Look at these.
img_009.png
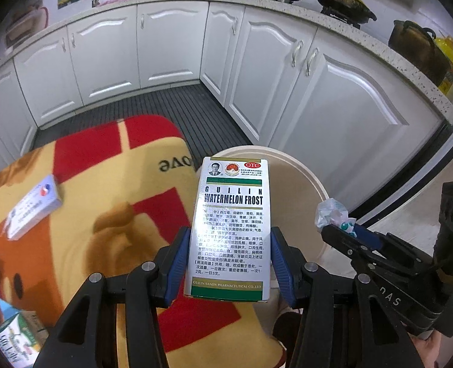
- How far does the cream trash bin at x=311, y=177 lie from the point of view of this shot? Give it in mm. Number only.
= 351
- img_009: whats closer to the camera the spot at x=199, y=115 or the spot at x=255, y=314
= spot at x=255, y=314
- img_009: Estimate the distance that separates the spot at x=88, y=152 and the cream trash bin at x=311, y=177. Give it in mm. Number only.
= 400
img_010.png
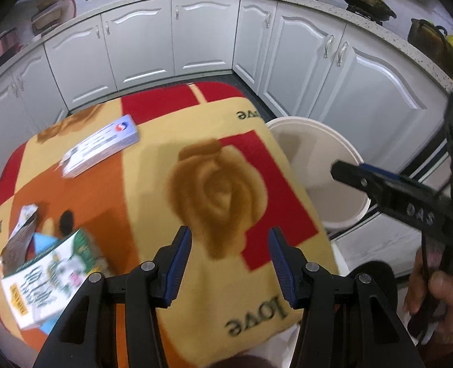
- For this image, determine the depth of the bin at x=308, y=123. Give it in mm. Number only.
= 390
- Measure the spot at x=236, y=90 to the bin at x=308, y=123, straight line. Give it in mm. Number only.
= 187
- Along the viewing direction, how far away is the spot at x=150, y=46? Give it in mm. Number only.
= 938
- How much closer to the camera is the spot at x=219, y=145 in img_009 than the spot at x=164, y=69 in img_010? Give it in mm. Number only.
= 158
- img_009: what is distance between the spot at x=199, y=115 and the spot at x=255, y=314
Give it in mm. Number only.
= 1132
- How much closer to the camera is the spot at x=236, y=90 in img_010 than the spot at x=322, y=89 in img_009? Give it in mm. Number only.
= 153
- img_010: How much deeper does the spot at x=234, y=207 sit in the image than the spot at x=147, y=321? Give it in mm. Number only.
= 141
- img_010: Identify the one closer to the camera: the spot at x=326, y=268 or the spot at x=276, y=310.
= spot at x=276, y=310
